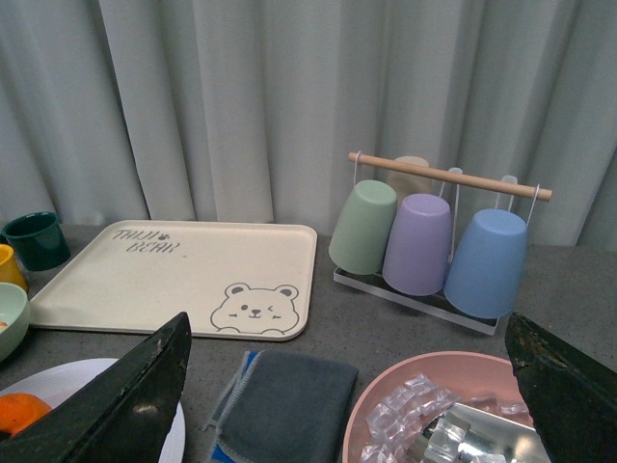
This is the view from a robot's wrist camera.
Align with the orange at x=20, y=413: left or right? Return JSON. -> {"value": "left"}
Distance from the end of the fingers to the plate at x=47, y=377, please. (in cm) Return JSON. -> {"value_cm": 44.6}
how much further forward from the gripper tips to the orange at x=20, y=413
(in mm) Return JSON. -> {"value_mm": 136}
